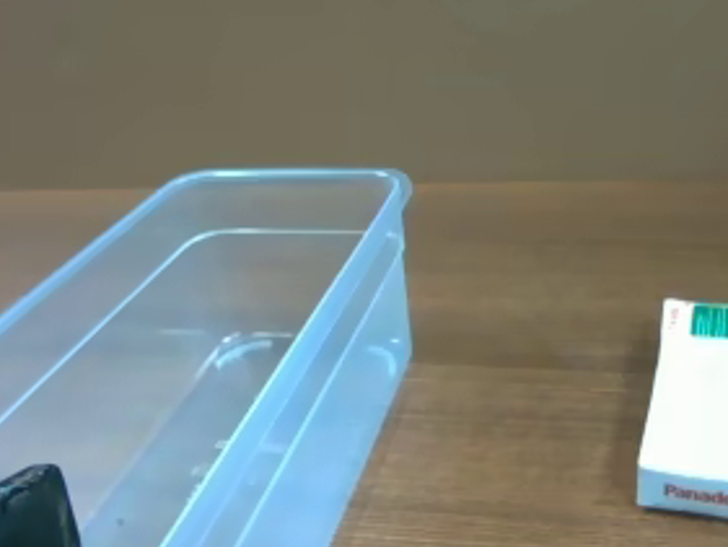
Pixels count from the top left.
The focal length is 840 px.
Tell me the distance from the viewpoint to point [441, 408]. [centimetres] -> The depth is 41.8 centimeters.
What is the distance between the camera and point [63, 421]? [centimetres] -> Depth: 37.9 centimeters.
How far is point [674, 504] to point [260, 299]? [centimetres] -> I get 25.1 centimeters.
How far is point [674, 504] from me, looking through this camera? [centimetres] -> 33.0 centimeters, roughly.
Checking: how far is point [213, 353] from point [63, 421]? [centimetres] -> It's about 11.7 centimeters.
I need to know: is point [617, 413] nearer the camera than point [542, 99] is? -> yes
Please determine how far apart point [441, 408] and point [542, 99] are. [centimetres] -> Straight line: 27.7 centimeters.
What's the range from the camera to point [213, 353]? [centimetres] -> It's 48.6 centimeters away.
